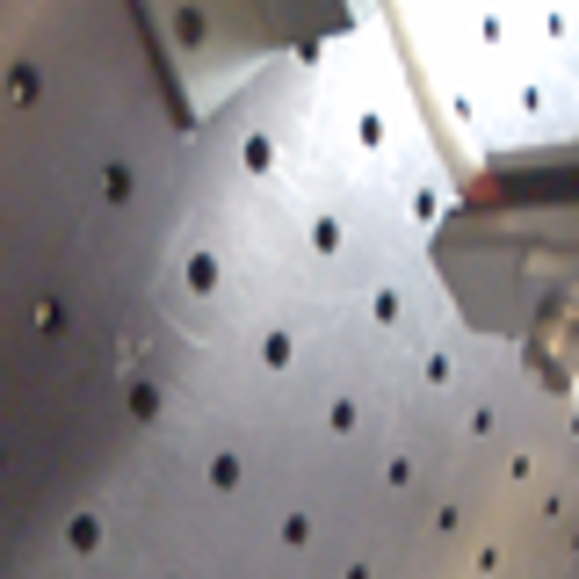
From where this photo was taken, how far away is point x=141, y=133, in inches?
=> 6.3 inches
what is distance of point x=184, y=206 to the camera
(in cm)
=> 16.6 centimeters
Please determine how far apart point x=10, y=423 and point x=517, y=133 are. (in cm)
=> 16.4 centimeters
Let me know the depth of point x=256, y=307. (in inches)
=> 7.0 inches
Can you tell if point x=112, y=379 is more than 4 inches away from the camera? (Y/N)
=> Y
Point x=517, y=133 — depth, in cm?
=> 23.2 centimeters
